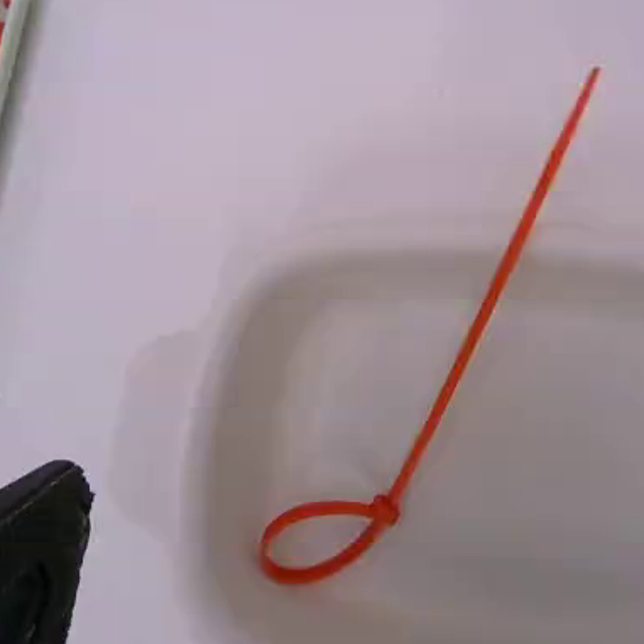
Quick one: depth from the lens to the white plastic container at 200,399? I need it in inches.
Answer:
8.1 inches
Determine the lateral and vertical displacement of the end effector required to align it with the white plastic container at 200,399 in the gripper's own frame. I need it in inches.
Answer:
left by 2.5 inches, then down by 2.3 inches
